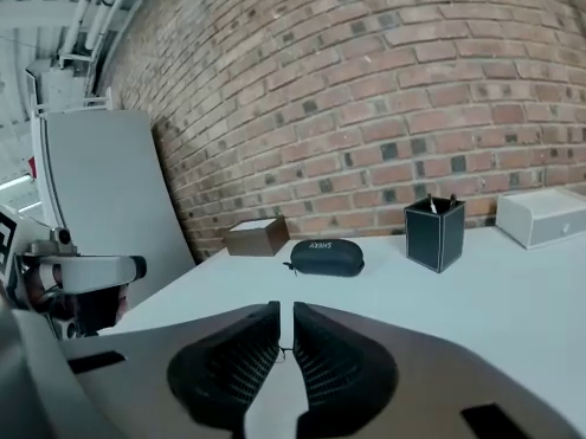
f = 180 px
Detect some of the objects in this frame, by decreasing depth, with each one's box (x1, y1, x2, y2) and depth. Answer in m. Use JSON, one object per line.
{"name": "brown tissue box", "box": [223, 217, 289, 256], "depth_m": 0.543}
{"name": "black pen holder", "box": [404, 198, 465, 273], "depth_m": 0.266}

